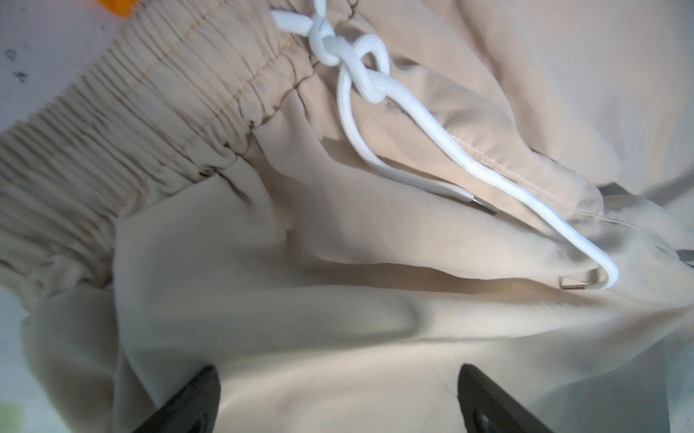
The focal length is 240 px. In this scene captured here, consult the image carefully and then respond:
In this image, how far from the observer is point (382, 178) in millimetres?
108

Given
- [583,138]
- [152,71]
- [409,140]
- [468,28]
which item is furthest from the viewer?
[583,138]

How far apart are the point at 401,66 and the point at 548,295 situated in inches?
6.53

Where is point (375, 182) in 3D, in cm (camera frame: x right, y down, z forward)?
(1.6, -2.1, 10.6)

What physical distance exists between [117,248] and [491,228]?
15.9 cm

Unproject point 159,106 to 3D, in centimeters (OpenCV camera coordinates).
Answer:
(-6.1, -4.1, 8.3)

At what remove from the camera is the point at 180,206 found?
8.9cm

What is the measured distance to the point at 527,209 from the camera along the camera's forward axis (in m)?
0.137

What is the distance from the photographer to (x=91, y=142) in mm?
80

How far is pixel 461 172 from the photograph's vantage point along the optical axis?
0.400ft

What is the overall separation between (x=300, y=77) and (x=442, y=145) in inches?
2.69

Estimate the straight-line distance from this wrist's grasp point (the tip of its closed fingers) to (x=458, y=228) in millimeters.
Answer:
84

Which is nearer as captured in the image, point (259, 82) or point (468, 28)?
point (259, 82)

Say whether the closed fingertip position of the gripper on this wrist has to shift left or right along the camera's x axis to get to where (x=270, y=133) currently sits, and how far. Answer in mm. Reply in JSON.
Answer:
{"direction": "left", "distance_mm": 27}

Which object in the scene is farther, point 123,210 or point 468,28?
point 468,28

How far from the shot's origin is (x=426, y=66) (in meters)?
0.118

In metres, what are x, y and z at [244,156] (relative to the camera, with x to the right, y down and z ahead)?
(-0.039, -0.030, 0.101)

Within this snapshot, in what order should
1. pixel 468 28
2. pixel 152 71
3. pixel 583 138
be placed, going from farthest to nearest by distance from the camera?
1. pixel 583 138
2. pixel 468 28
3. pixel 152 71

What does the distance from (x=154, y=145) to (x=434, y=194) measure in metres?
0.119

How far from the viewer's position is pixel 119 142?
82 mm

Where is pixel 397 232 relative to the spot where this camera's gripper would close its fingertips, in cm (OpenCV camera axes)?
(2.8, -5.2, 1.6)

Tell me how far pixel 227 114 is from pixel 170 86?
0.018 metres

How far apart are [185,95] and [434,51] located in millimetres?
112

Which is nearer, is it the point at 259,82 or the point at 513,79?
the point at 259,82

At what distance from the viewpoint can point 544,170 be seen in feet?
0.448

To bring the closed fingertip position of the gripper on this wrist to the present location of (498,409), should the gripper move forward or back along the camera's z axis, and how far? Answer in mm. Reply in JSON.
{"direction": "back", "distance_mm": 25}

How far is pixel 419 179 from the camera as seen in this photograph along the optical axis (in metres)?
0.120
